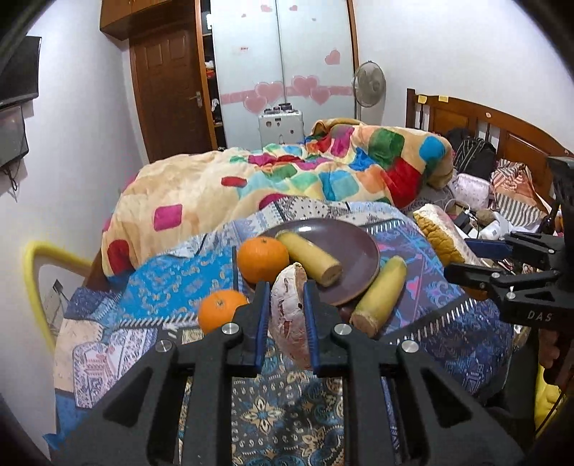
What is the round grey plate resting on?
The patterned patchwork cloth
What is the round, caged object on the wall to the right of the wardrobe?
It is an electric fan.
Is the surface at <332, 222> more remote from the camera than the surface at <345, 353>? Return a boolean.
True
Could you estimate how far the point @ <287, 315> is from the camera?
It's 0.102 metres away.
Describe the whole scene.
Black robot grippers reach into a bedroom, where a patterned patchwork cloth is spread out with a round plate and several pieces of what looks like produce on it. A colourful blanket is bunched up behind them. Further back are a brown door, a pale wardrobe with pink hearts and a wooden headboard.
